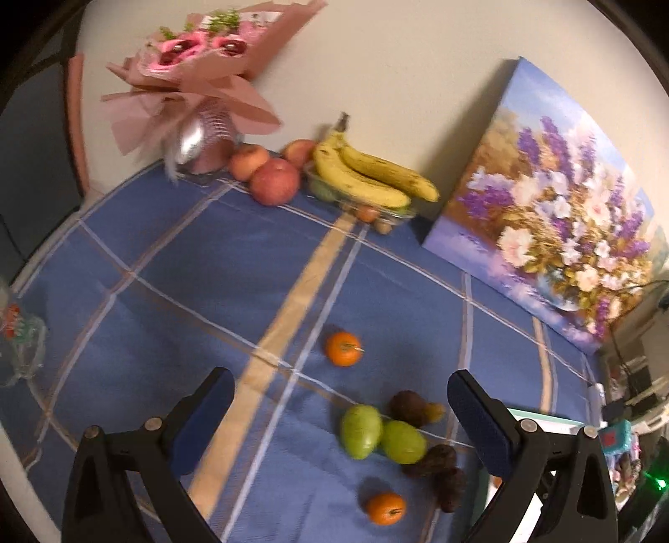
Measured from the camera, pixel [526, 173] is 28.9 cm away.
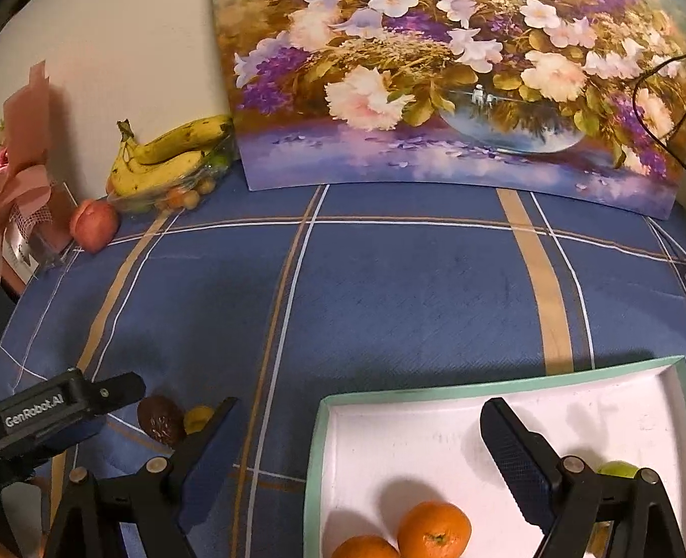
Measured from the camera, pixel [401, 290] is 23.1 cm away.
